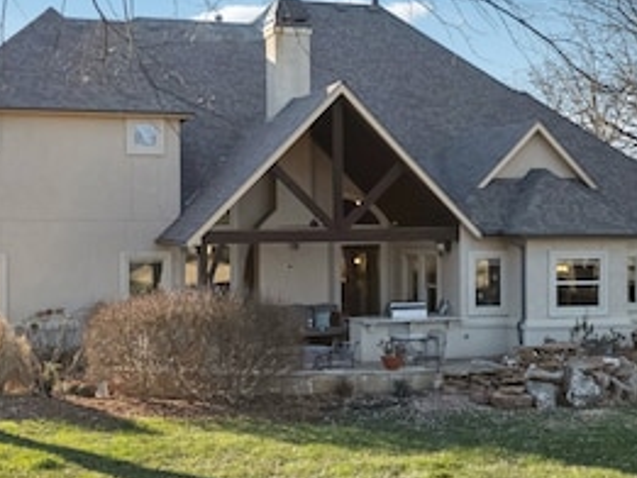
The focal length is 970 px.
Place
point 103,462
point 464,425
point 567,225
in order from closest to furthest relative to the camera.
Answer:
point 103,462
point 464,425
point 567,225

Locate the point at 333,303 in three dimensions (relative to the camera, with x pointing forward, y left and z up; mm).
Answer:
(21068, -335, -1406)

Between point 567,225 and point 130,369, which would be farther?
point 567,225

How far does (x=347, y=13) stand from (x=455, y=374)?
1328cm

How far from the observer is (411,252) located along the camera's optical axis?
21296 millimetres

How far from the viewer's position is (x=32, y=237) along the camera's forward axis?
782 inches

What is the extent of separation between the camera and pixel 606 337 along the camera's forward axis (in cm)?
1930

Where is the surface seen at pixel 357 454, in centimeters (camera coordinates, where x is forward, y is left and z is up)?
(1096, -45, -245)

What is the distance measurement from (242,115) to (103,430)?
1187 centimetres

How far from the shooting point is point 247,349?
548 inches

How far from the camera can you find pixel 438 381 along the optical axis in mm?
15515

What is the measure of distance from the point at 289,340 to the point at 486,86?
41.3 ft

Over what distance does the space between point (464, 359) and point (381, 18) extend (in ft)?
36.9

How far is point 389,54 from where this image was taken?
24865 mm

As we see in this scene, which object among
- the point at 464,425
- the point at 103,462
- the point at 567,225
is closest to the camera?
the point at 103,462

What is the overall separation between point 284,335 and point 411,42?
518 inches

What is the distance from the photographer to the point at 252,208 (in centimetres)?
2101

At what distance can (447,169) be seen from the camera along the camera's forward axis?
2155 cm

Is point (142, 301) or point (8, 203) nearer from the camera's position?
point (142, 301)

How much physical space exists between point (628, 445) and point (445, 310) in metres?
8.10

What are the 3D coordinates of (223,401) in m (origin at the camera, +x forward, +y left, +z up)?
(14.15, 1.37, -2.35)

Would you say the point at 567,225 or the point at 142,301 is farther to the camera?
the point at 567,225

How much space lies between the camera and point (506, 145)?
20.7 m
